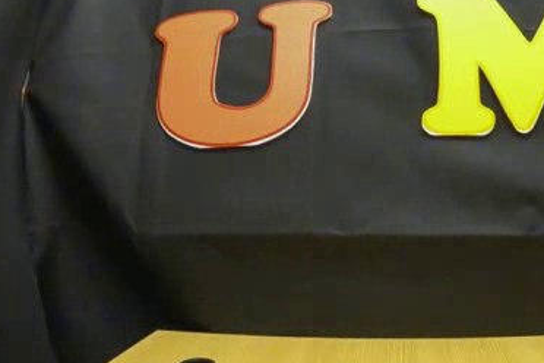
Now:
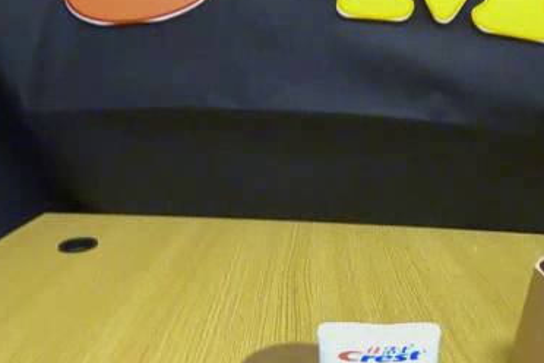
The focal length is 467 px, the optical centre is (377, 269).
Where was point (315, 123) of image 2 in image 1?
[415, 242]
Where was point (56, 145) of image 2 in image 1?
[166, 264]
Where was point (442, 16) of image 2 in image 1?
[522, 126]
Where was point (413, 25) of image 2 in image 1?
[496, 138]
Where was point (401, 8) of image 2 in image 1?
[483, 121]
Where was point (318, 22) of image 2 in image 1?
[407, 142]
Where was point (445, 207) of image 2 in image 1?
[542, 312]
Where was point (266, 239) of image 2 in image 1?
[378, 355]
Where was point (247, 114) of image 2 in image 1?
[351, 236]
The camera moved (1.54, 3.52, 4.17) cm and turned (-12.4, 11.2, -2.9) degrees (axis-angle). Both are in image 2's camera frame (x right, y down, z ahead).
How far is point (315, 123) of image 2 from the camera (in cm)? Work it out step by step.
In image 1: (415, 242)
Lens distortion: too large to triangulate
Depth by eye ≈ 59.6 cm
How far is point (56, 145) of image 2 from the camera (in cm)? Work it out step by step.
In image 1: (166, 264)
Lens distortion: too large to triangulate
Depth by eye ≈ 53.0 cm
